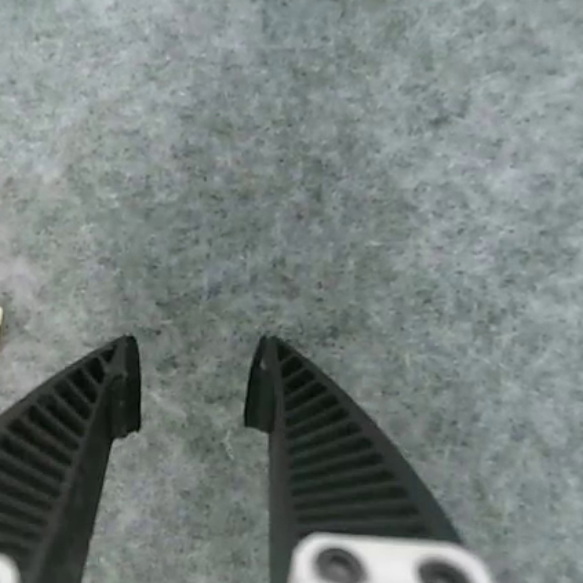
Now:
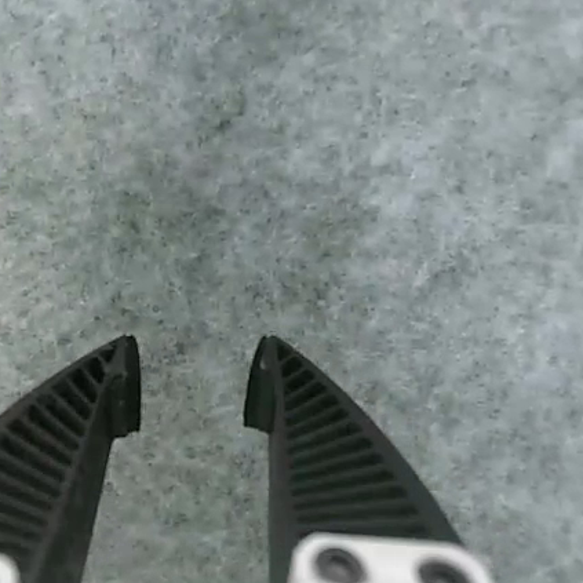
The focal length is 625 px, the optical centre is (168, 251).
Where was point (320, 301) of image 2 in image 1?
[495, 326]
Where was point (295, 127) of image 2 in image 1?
[518, 144]
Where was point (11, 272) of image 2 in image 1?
[174, 205]
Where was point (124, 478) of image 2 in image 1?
[240, 444]
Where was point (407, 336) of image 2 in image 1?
[574, 386]
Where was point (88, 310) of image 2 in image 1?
[246, 267]
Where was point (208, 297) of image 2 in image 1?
[378, 289]
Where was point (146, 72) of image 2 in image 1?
[375, 42]
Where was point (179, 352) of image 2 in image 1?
[332, 335]
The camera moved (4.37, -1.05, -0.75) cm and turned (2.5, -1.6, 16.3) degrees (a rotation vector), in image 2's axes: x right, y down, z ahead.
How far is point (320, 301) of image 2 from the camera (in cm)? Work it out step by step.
In image 1: (495, 326)
Lens distortion: small
Without the rotation = (495, 326) rotated by (-2.5, 1.6, -16.3) degrees = (530, 255)
Shift in x = 530 − 320 = 210 px
Pixels from centre = 530 − 168 = 362 px
Depth = (focal length × move right − pixels from centre × move ahead) / shift = (625 × 4.37 − 362 × (-0.75)) / 210 = (2731.25 − (-271.5)) / 210 = 3002.75 / 210 = 14.3 cm
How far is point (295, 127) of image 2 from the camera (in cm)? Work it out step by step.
In image 1: (518, 144)
Lens distortion: small
Without the rotation = (518, 144) rotated by (-2.5, 1.6, -16.3) degrees = (497, 73)
Shift in x = 497 − 295 = 202 px
Pixels from centre = 497 − 168 = 329 px
Depth = (focal length × move right − pixels from centre × move ahead) / shift = (625 × 4.37 − 329 × (-0.75)) / 202 = (2731.25 − (-246.75)) / 202 = 2978 / 202 = 14.7 cm
